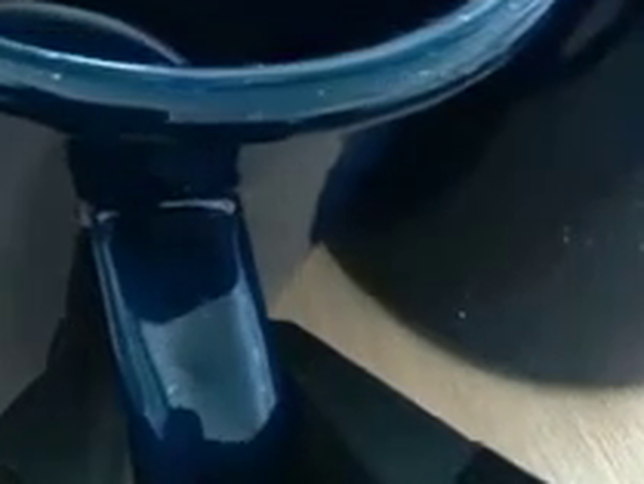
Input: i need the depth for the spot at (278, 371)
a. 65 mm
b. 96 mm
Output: b
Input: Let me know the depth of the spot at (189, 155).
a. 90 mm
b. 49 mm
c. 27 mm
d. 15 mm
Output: a
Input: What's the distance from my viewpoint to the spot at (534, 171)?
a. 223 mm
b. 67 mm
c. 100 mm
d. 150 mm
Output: d
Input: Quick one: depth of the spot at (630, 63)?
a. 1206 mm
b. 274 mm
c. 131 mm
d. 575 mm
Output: c
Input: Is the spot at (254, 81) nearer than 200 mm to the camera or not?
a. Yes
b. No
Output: a
